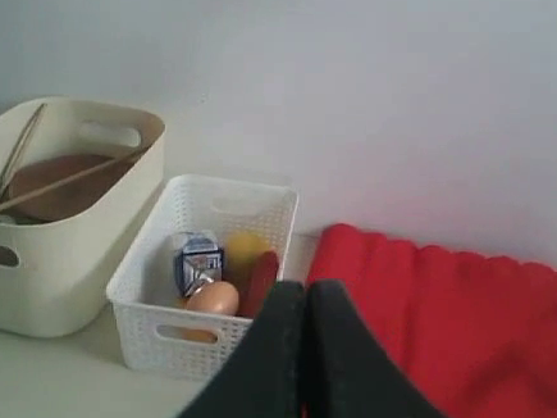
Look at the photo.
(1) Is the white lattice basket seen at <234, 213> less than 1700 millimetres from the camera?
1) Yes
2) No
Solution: 1)
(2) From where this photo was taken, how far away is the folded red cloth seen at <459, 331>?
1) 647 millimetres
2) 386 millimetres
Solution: 1)
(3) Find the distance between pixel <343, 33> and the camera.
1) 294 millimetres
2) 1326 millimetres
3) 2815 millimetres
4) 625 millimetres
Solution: 4)
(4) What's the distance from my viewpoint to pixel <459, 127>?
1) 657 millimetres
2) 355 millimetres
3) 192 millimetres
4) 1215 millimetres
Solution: 1)
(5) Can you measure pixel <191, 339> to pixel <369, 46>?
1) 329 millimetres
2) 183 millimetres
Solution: 1)
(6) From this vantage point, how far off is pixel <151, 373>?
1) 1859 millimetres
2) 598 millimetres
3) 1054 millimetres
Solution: 2)
